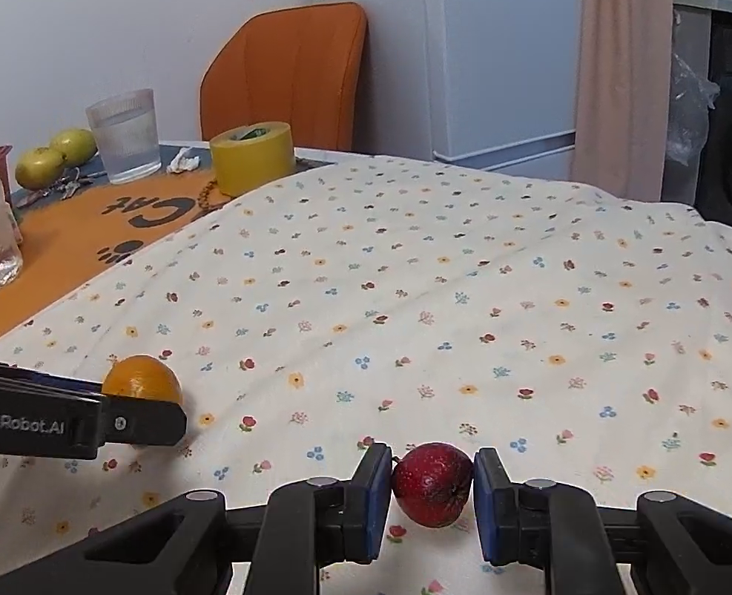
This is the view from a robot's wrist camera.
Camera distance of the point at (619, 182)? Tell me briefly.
Approximately 1.092 m.
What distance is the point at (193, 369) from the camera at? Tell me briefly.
0.280 m from the camera.
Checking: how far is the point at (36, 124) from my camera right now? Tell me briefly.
Approximately 1.043 m.
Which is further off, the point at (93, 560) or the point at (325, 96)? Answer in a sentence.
The point at (325, 96) is the farther one.
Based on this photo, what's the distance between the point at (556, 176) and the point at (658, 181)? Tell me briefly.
Around 0.264 m.
